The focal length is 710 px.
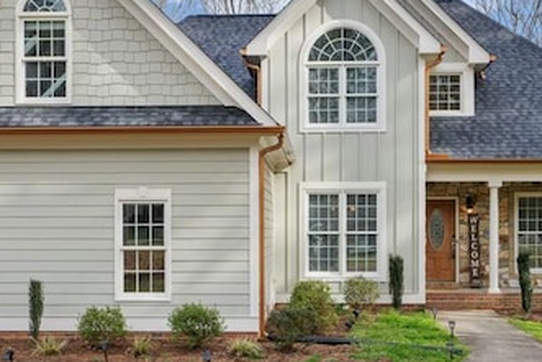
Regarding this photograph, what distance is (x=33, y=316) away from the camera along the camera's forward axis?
1097 cm

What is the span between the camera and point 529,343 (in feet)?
36.7

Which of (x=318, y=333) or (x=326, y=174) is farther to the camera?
(x=326, y=174)

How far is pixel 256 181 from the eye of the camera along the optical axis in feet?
36.9

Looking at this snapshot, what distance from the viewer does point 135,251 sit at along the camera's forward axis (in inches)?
449

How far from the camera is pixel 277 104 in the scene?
1484cm

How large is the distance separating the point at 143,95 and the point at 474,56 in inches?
319

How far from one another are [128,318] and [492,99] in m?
10.3

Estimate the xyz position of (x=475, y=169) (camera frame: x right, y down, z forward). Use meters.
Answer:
(4.42, -0.25, 15.21)

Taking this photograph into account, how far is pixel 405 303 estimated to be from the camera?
14.4 meters

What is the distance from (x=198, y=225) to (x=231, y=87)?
224cm

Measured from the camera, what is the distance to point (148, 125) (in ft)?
36.4

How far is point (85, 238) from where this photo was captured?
11420 millimetres

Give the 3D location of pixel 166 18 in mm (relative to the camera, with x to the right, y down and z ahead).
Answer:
(-1664, -2576, 11436)

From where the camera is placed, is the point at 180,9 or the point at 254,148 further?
the point at 180,9

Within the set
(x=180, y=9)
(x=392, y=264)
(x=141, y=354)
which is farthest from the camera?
(x=180, y=9)

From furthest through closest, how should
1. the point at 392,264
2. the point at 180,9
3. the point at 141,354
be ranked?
the point at 180,9, the point at 392,264, the point at 141,354

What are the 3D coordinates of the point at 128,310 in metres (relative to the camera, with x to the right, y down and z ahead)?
(-2.25, 2.05, 11.26)

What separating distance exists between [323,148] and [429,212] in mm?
3675

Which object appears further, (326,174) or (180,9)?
(180,9)

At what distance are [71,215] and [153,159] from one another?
159cm

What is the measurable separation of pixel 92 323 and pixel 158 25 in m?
4.76

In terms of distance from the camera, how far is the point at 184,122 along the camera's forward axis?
36.8 feet
